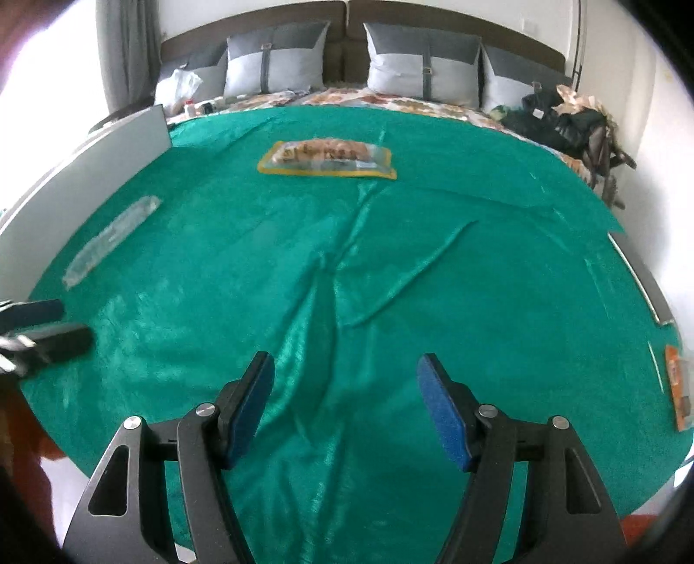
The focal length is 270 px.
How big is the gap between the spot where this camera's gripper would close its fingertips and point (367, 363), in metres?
0.02

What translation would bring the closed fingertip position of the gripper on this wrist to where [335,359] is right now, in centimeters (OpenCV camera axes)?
(-0.6, 0.3, 1.4)

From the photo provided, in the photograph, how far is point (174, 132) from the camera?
1.599 feet

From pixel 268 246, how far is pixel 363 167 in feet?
0.46

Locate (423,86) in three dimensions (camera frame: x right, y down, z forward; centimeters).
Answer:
(37.5, -93.0, 95.4)

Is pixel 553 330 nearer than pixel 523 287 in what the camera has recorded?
Yes

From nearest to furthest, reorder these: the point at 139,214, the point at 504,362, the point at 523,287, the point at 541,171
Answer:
1. the point at 504,362
2. the point at 523,287
3. the point at 139,214
4. the point at 541,171

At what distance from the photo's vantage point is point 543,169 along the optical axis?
1.172 feet

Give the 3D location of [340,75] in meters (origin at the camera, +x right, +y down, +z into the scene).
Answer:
(-0.017, -1.118, 1.096)

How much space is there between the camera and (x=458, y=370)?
13.7cm

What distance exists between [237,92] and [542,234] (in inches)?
58.73

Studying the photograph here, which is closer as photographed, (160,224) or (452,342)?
(452,342)

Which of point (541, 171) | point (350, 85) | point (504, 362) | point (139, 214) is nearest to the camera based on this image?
point (504, 362)

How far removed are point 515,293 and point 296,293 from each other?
16.0cm

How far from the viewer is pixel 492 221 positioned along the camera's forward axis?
0.23 metres

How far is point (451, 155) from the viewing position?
1.092ft

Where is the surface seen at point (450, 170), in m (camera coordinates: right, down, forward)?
(0.135, -0.146, 0.297)

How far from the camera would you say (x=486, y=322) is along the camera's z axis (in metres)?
0.16

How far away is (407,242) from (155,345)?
0.20 meters

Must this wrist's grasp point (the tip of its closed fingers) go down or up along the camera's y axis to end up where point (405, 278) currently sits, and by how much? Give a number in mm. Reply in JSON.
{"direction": "up", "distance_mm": 42}

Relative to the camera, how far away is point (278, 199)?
0.25 m

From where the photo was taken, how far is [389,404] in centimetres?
12.7

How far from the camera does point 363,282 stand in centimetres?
17.8

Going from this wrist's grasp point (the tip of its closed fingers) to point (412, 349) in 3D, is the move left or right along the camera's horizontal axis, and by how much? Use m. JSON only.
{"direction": "right", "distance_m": 0.038}

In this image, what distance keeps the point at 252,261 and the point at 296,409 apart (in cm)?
11.3

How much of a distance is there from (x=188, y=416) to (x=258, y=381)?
32 mm
